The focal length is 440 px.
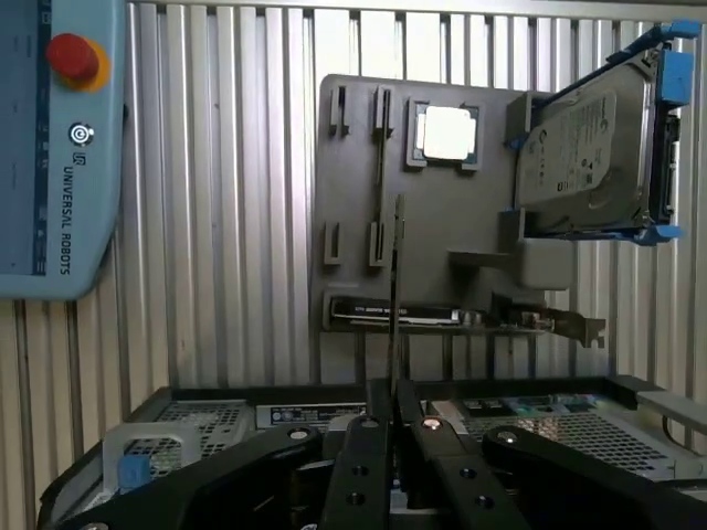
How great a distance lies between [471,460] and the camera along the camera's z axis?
88mm

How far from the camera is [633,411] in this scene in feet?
1.14

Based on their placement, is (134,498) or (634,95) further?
(634,95)

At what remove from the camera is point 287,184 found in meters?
0.37

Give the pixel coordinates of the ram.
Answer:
(394,289)

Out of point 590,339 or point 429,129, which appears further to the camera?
point 429,129

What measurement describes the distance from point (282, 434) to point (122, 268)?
31.3 centimetres

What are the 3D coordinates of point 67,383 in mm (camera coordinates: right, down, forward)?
(-236, 94, 356)

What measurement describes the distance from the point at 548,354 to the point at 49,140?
445 millimetres

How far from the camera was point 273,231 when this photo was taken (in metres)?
0.37

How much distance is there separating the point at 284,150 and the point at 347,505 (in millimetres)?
333

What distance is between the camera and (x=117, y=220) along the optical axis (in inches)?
14.13

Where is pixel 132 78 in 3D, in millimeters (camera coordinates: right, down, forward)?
(-183, -159, 357)

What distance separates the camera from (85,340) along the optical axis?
0.36 metres

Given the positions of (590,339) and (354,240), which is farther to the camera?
(354,240)

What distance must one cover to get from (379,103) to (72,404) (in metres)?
0.35

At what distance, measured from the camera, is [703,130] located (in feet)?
1.34

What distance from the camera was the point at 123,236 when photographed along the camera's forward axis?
0.36 m
